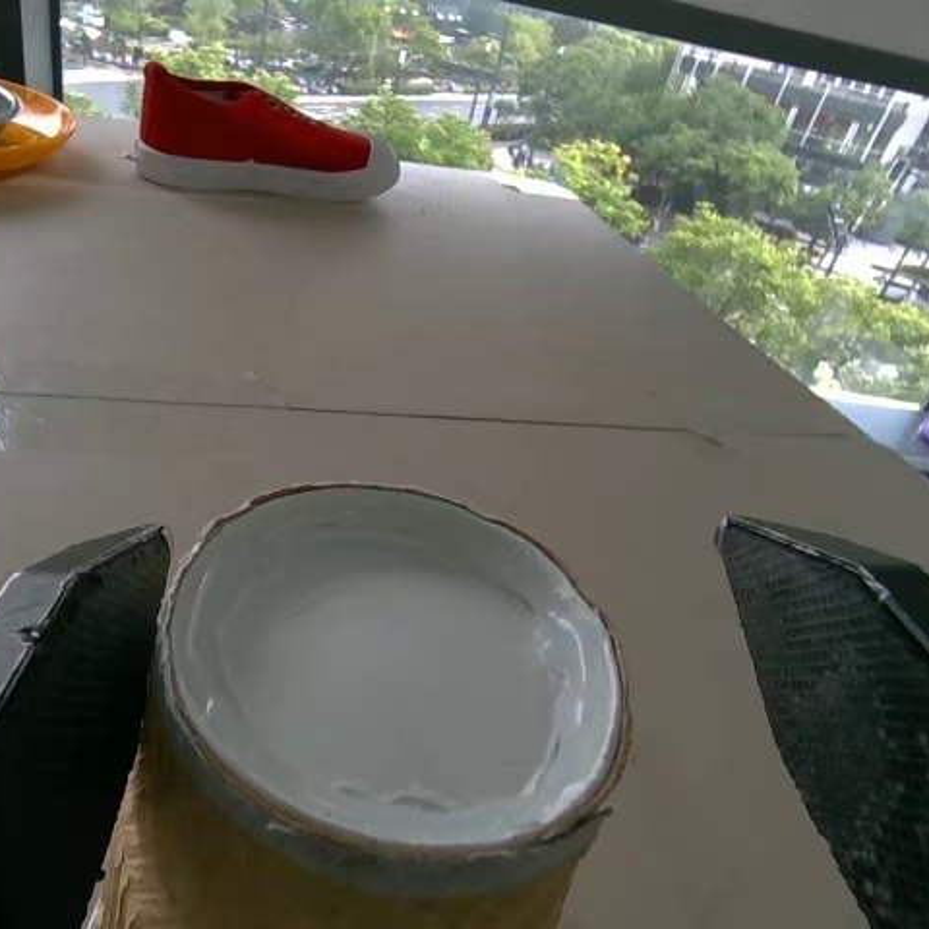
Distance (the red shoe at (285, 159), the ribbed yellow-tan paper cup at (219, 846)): 52.3 centimetres.
